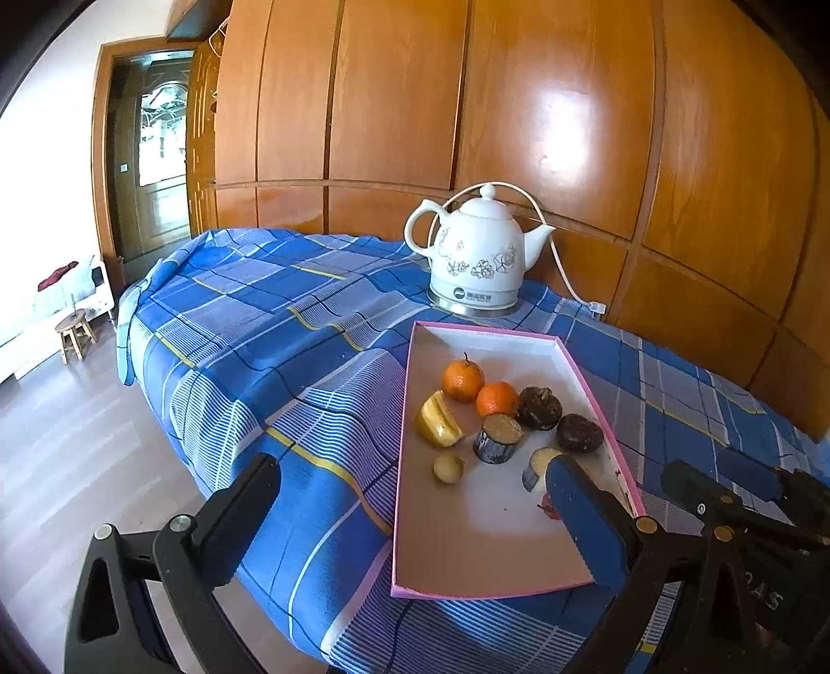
In a coordinate system for this image where y increases upward, would the small yellow fruit at <436, 424> get a lower y value than the white kettle?
Answer:
yes
Which fits the blank to make this false, closer to or farther from: 'the white kettle is ___ the camera than the small yellow fruit at <436, 424>'?
Answer:
closer to
For a loop over y counting up from 0 in top-left-origin pixel coordinates, which is reached first, the white kettle or the small yellow fruit at <436, 424>?
Answer:
the white kettle
